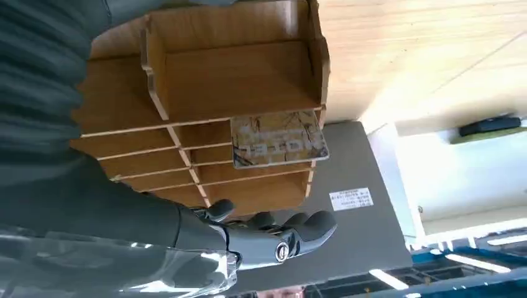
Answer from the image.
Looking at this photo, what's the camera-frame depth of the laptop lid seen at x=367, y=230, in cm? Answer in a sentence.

In camera coordinates, the laptop lid seen at x=367, y=230 has a depth of 39.1 centimetres.

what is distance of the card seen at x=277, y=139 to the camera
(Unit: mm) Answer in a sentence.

In this image, the depth of the card seen at x=277, y=139 is roughly 153 millimetres.

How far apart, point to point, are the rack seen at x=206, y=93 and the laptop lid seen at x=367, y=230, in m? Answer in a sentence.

Between the rack seen at x=206, y=93 and the laptop lid seen at x=367, y=230, the distance is 0.330 metres.

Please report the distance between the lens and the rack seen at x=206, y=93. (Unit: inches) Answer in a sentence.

The rack seen at x=206, y=93 has a depth from the camera of 6.5 inches.

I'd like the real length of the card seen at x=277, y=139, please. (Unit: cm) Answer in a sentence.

The longest measurement of the card seen at x=277, y=139 is around 5.2 centimetres.

